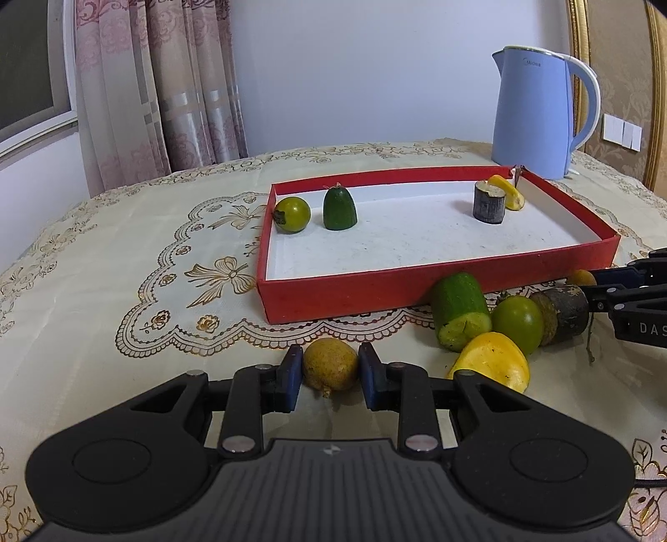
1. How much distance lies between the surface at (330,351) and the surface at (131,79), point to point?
36.6 inches
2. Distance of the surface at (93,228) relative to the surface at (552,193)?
25.6 inches
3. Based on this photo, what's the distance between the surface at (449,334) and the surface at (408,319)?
1.5 inches
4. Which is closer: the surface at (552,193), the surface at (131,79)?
The surface at (552,193)
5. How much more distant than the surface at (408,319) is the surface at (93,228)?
7.5 inches
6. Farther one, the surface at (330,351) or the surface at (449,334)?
The surface at (449,334)
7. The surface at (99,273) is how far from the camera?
10.9 inches
